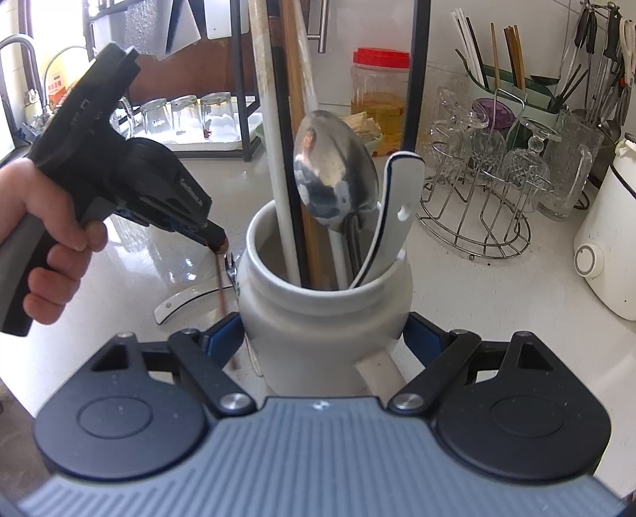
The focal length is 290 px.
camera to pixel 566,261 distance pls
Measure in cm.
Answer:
The depth is 28.3 centimeters.
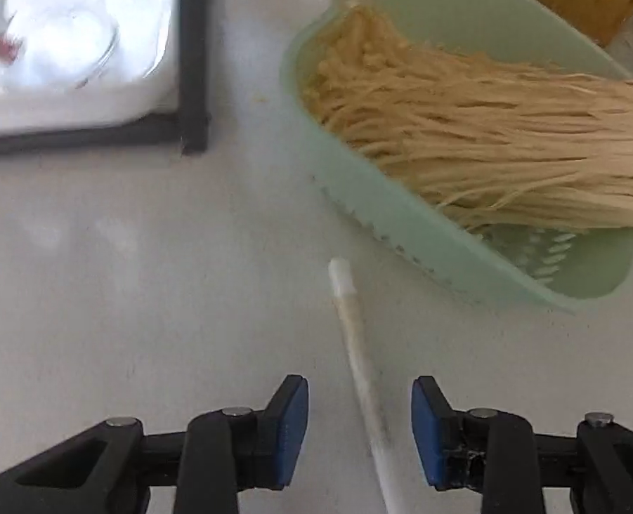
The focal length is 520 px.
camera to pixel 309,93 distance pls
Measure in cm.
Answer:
The depth is 16.7 centimeters.
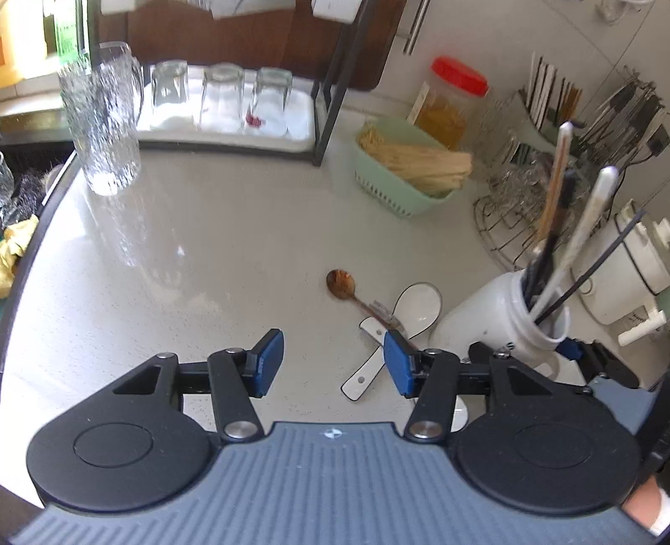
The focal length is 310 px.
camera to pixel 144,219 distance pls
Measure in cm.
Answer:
The depth is 28.8 centimeters.
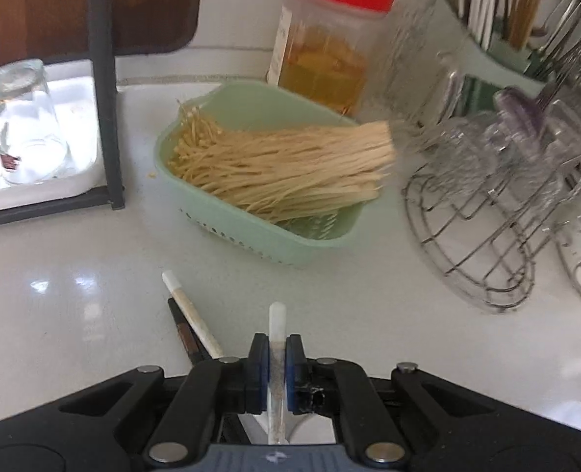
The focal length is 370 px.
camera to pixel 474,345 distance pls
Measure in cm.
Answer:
The depth is 26.5 centimeters.
